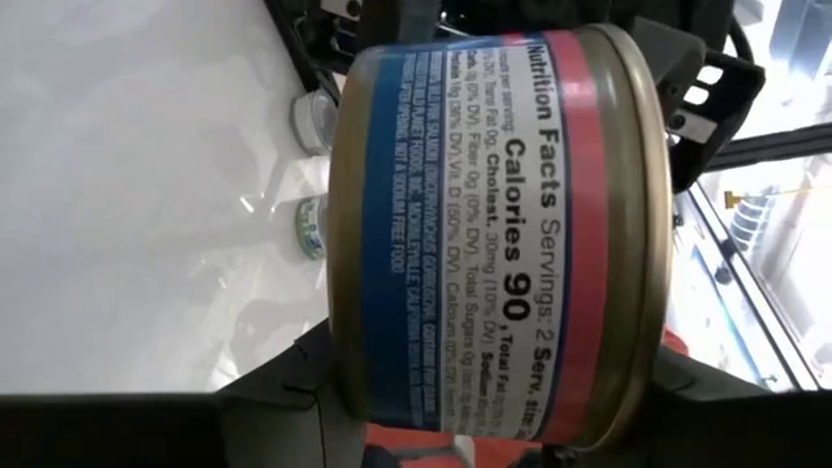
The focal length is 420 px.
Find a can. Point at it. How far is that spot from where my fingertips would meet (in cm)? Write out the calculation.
Where the fingertips would meet: at (458, 311), depth ≈ 11.0 cm
Can: at (498, 252), depth ≈ 5.7 cm
Ahead = object depth - fingertip depth = 5.7 - 11.0 = -5.3 cm
Right of the fingertips ≈ 0.1 cm
Down from the fingertips ≈ -1.7 cm
Straight-line distance = sqrt(ahead^2 + right^2 + down^2) = sqrt((-5.3)^2 + 0.1^2 + (-1.7)^2) = 5.6 cm
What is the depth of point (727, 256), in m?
3.086
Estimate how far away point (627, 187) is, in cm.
5.5
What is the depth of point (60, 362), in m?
0.252
